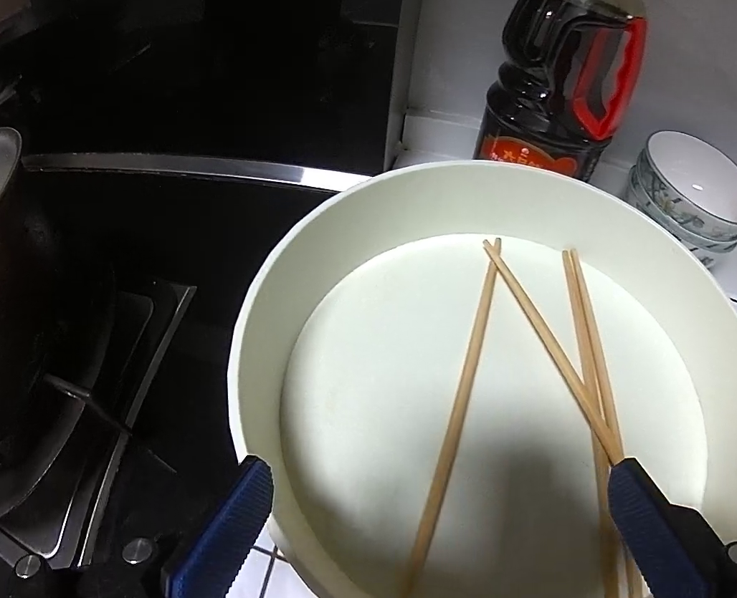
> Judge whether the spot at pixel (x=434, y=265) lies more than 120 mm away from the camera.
yes
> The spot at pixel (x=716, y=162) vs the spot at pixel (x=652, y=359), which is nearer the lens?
The spot at pixel (x=716, y=162) and the spot at pixel (x=652, y=359) differ in depth, and the closer of them is the spot at pixel (x=652, y=359).
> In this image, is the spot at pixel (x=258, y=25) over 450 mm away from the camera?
no
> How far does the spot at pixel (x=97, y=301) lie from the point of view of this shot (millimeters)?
As far as I can tell, the spot at pixel (x=97, y=301) is 234 mm from the camera.
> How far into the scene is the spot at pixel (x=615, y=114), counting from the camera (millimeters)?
The range from the camera to the spot at pixel (x=615, y=114) is 241 mm.
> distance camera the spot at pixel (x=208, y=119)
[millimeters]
As far as I can tell, the spot at pixel (x=208, y=119) is 350 mm from the camera.
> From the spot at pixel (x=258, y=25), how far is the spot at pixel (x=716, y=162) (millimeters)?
A straight line from the spot at pixel (x=258, y=25) to the spot at pixel (x=716, y=162) would be 392 mm long.
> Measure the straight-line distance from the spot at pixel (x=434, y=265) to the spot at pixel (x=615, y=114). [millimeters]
Going straight from the spot at pixel (x=434, y=265) to the spot at pixel (x=615, y=114) covers 162 mm.
